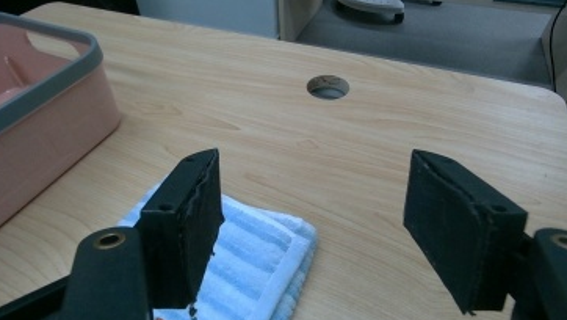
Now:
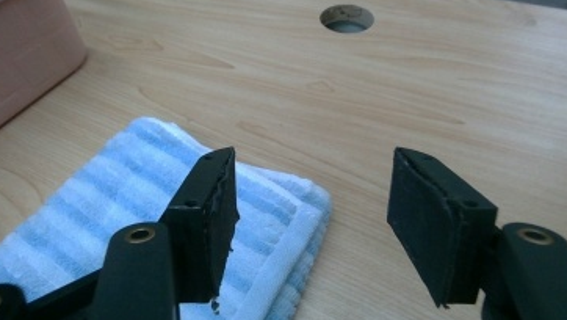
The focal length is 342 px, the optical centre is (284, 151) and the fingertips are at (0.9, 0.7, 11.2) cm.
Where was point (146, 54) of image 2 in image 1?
[168, 117]
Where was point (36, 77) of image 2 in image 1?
[85, 140]
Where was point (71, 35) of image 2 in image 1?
[112, 106]
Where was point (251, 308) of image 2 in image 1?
[262, 309]
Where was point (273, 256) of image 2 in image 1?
[276, 273]
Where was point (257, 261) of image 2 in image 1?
[265, 277]
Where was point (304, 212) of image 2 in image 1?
[297, 241]
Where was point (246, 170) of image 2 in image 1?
[253, 211]
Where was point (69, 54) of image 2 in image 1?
[109, 120]
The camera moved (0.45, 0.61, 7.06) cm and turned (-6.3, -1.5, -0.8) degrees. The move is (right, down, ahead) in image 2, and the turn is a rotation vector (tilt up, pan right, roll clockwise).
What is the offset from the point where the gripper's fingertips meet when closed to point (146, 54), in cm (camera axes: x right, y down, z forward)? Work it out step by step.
In image 1: (168, 117)
Lens distortion: small
Corrected for the turn = (168, 117) rotated by (6.3, 1.5, 0.8) degrees = (177, 77)
Parallax in x = 177 - 146 = 31 px
Pixels from centre = 177 - 284 = -107 px
Depth = (focal length * move right - pixels from centre * move ahead) / parallax = (342 * 0.45 - (-107) * 7.06) / 31 = (153.9 - (-755.42)) / 31 = 909.32 / 31 = 29.3 cm
Right of the camera = (x - centre x) * depth / focal length = (146 - 284) * 29.3 / 342 = -11.8 cm
Down from the camera = (y - centre y) * depth / focal length = (54 - 151) * 29.3 / 342 = -8.3 cm
From the fingertips = (right, down, depth) - fingertips = (-11.8, -8.3, 29.3) - (0.9, 0.7, 11.2) = (-12.7, -9.0, 18.1) cm
Would closing now pinch that exact spot? no
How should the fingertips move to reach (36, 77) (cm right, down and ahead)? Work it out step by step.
In image 1: (85, 140)
Lens distortion: small
Corrected for the turn = (85, 140) rotated by (6.3, 1.5, 0.8) degrees = (95, 100)
Parallax in x = 95 - 36 = 59 px
Pixels from centre = 95 - 284 = -189 px
Depth = (focal length * move right - pixels from centre * move ahead) / parallax = (342 * 0.45 - (-189) * 7.06) / 59 = (153.9 - (-1334.34)) / 59 = 1488.24 / 59 = 25.2 cm
Right of the camera ~ -18.5 cm
Down from the camera ~ -5.5 cm
From the fingertips = (right, down, depth) - fingertips = (-18.5, -5.5, 25.2) - (0.9, 0.7, 11.2) = (-19.4, -6.2, 14.0) cm
Would closing now pinch that exact spot? no
